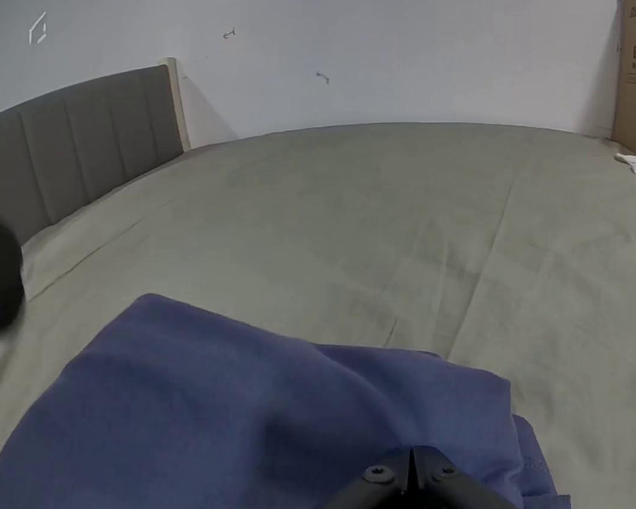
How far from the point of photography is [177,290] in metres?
0.276

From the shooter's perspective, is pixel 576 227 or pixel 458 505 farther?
pixel 576 227

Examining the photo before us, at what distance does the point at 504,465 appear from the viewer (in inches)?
3.43

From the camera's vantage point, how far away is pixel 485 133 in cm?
74.4

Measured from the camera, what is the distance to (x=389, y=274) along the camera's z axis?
0.773 feet

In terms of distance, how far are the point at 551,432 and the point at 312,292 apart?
0.171 m

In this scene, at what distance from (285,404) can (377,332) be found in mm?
81

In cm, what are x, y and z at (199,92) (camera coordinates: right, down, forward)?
(-48.3, -61.7, 120.5)

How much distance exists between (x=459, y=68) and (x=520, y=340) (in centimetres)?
98.6

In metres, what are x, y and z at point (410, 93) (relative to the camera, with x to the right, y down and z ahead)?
(0.253, -0.506, 0.963)

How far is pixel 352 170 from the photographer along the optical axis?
50.6cm

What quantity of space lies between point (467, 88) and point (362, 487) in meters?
1.080

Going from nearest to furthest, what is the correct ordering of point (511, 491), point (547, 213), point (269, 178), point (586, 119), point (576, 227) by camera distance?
point (511, 491) < point (576, 227) < point (547, 213) < point (269, 178) < point (586, 119)

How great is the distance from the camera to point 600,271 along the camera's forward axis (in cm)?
19.0

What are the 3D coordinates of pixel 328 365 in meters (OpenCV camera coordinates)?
(0.003, 0.042, 0.125)

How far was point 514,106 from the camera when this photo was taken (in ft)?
2.810

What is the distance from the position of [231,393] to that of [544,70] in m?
1.115

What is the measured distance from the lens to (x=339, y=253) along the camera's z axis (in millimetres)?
275

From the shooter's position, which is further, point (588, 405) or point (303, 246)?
point (303, 246)

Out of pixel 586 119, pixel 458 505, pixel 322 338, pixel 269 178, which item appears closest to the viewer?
pixel 458 505

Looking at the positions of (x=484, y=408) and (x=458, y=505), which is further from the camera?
(x=484, y=408)

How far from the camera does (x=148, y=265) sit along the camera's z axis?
0.336 m

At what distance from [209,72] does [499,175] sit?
1151 millimetres
